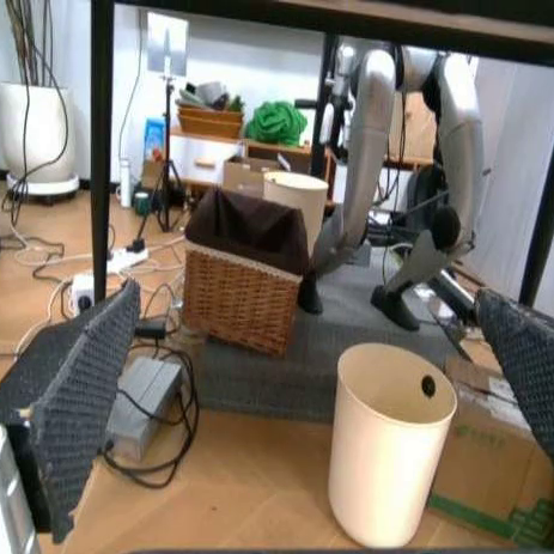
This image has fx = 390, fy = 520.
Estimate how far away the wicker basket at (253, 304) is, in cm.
101.2
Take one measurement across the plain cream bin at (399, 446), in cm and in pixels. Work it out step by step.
Physical span ≈ 19.7 cm
Edge pixels: (333, 442), (440, 450)
Apparent span = √((440 − 333)² + (450 − 442)²) = 107 px
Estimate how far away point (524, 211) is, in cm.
180.6
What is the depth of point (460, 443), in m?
0.79
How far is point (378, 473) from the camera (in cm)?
69.9
